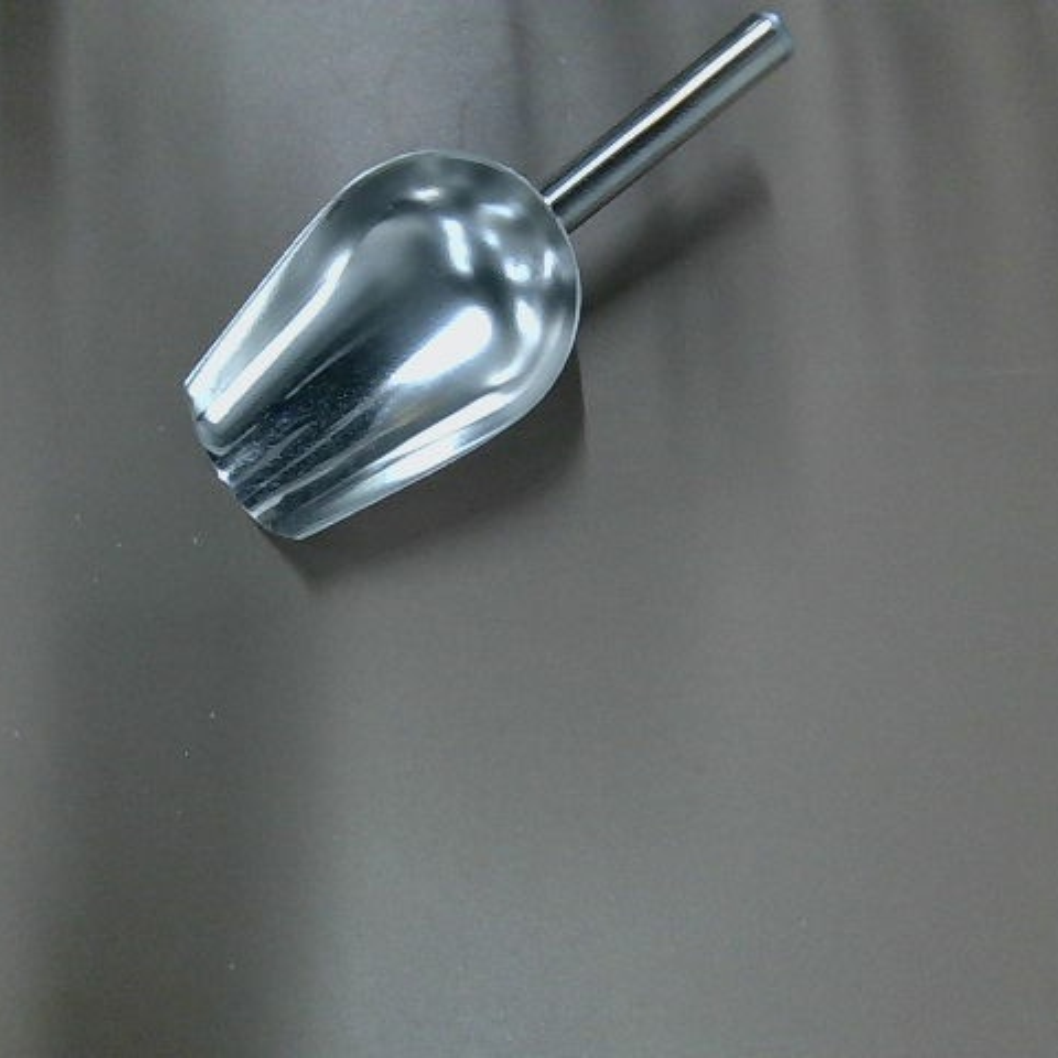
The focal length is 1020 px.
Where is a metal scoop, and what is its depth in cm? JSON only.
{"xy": [413, 325], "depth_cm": 34.2}
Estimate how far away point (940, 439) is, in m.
0.36
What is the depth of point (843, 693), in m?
0.35
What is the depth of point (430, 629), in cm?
36.0
